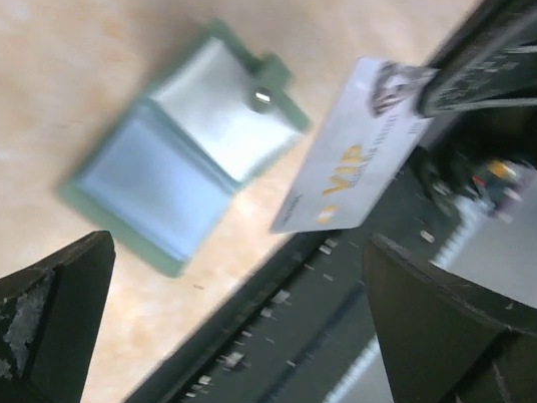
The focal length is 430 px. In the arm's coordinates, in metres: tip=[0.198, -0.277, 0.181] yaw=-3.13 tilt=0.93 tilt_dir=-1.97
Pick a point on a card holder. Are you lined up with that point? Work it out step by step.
Card holder: pixel (213, 121)
Going straight down, the gripper lands at: (122, 208)
Offset right in the picture ≈ 0.061 m
Offset up in the picture ≈ 0.059 m
Picture right, in the arm's axes = (cos(yaw), sin(yaw)) = (cos(-3.13), sin(-3.13)) = (-1.000, -0.012)
Picture up, in the arm's axes = (-sin(yaw), cos(yaw)) = (0.012, -1.000)
Move = offset right × picture right + offset up × picture up = 0.061 × (-1.000, -0.012) + 0.059 × (0.012, -1.000) = (-0.060, -0.060) m
New position = tip + move = (0.198, -0.277) + (-0.060, -0.060) = (0.138, -0.337) m
Length of the move = √((-0.060)² + (-0.060)²) = 0.085 m
Lined up (within 0.02 m)? 0.085 ≥ 0.02, so no
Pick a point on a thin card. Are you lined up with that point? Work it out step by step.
Thin card: pixel (373, 128)
Going straight down, the gripper lands at: (122, 208)
Offset right in the picture ≈ 0.056 m
Offset up in the picture ≈ 0.042 m
Picture right, in the arm's axes = (cos(yaw), sin(yaw)) = (cos(-3.13), sin(-3.13)) = (-1.000, -0.012)
Picture up, in the arm's axes = (-sin(yaw), cos(yaw)) = (0.012, -1.000)
Move = offset right × picture right + offset up × picture up = 0.056 × (-1.000, -0.012) + 0.042 × (0.012, -1.000) = (-0.055, -0.043) m
New position = tip + move = (0.198, -0.277) + (-0.055, -0.043) = (0.143, -0.320) m
Length of the move = √((-0.055)² + (-0.043)²) = 0.070 m
Lined up (within 0.02 m)? 0.070 ≥ 0.02, so no
